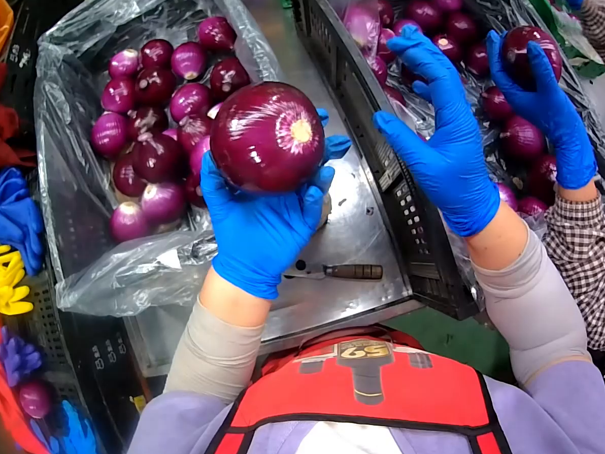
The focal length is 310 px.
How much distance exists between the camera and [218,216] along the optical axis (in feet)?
0.862

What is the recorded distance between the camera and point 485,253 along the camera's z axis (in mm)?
240

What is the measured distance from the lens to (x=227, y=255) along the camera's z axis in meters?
0.280

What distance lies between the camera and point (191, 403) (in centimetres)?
27.2

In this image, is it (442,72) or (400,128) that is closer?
(442,72)

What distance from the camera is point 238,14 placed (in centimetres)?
36.4

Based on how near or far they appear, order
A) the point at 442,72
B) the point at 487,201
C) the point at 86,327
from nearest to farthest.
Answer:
the point at 442,72
the point at 487,201
the point at 86,327

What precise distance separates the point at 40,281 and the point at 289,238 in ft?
1.565

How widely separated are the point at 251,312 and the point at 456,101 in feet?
0.867

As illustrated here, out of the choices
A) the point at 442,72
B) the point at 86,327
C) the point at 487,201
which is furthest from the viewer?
the point at 86,327

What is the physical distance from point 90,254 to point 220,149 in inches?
14.87

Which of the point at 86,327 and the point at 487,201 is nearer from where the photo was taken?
the point at 487,201

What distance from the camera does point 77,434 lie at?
1.207 ft

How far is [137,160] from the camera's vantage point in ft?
1.423

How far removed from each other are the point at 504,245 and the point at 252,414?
0.830 ft

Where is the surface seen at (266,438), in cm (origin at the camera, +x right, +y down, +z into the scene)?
(-2.3, 15.3, 18.8)

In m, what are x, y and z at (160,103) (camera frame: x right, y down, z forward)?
(-0.275, -0.250, 0.540)

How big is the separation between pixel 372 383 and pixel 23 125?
2.212ft

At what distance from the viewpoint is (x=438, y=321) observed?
1.441 m

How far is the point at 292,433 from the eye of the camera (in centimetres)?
19.3

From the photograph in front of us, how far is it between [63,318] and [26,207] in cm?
21.7

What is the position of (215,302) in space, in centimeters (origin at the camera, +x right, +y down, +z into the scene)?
(-8.5, 7.4, 29.4)
